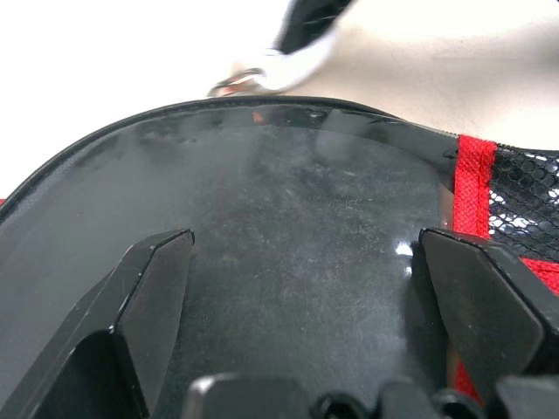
Along the camera's viewing axis, the spot at <278, 120> is 14 centimeters out.
The spot at <129, 163> has a depth from the camera of 14 centimeters.
The spot at <357, 364> is at a depth of 9 centimeters.
